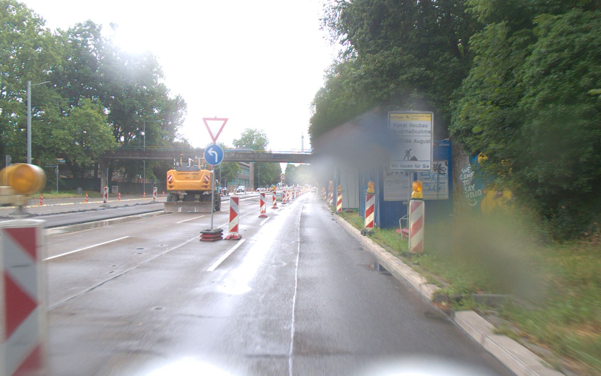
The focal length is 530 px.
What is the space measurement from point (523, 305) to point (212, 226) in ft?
49.2

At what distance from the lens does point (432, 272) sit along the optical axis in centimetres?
848

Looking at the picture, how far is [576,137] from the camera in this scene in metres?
11.5

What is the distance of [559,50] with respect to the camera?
40.8 ft

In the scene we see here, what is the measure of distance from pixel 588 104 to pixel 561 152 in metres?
1.13

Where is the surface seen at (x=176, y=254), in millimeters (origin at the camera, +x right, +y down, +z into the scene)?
(-2798, 1435, 11890)

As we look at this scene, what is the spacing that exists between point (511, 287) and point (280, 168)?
2072 inches

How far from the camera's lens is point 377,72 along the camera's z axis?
2473 centimetres

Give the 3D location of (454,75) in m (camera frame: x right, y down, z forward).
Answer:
(7.41, -5.14, 25.28)

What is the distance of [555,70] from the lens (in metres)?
12.4

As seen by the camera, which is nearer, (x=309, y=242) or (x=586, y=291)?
(x=586, y=291)

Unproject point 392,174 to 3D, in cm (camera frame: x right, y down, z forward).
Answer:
(302, -43, 1721)

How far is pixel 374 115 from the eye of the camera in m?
25.7

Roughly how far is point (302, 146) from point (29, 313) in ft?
222

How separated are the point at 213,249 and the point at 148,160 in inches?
2756

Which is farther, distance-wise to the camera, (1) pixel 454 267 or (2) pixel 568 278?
(1) pixel 454 267

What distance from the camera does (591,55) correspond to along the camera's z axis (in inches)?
469

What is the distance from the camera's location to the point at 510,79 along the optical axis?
13.9 m

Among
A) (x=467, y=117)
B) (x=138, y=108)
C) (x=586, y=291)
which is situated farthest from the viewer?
(x=138, y=108)

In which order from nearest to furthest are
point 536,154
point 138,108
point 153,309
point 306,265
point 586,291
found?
point 153,309, point 586,291, point 306,265, point 536,154, point 138,108

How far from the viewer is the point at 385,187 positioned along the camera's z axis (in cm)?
1719

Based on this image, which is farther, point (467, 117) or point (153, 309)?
point (467, 117)

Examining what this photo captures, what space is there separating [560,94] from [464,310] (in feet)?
26.0
